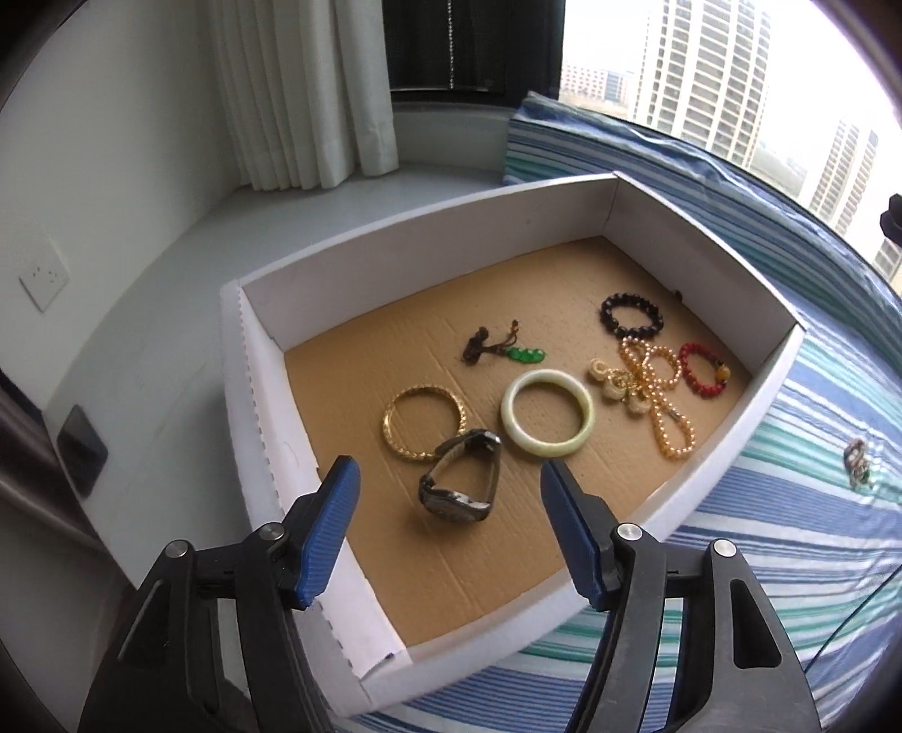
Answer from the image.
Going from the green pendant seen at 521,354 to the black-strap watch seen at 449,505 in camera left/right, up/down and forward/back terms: 64 mm left, 100 mm down and 95 mm back.
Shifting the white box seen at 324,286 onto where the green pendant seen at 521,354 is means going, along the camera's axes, 175 mm right, 61 mm down and 15 mm forward.
